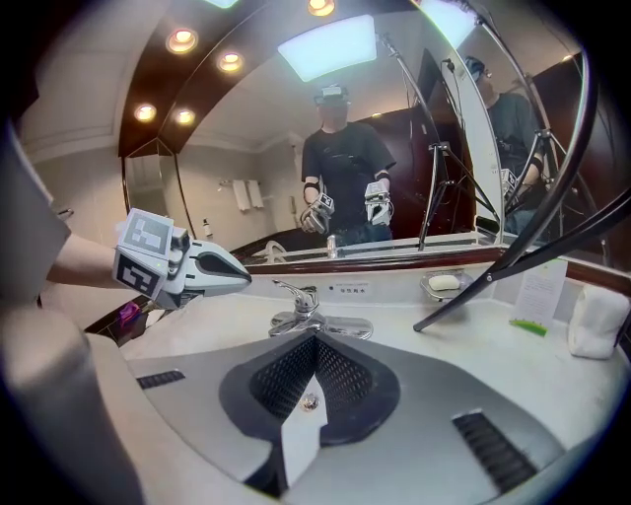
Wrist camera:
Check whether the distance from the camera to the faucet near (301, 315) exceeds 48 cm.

no

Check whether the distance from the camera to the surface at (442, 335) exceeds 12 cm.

yes

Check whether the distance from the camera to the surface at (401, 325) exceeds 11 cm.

yes

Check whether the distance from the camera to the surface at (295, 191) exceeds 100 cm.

yes

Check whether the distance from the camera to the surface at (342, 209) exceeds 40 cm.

yes

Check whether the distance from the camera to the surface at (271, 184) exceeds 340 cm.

no

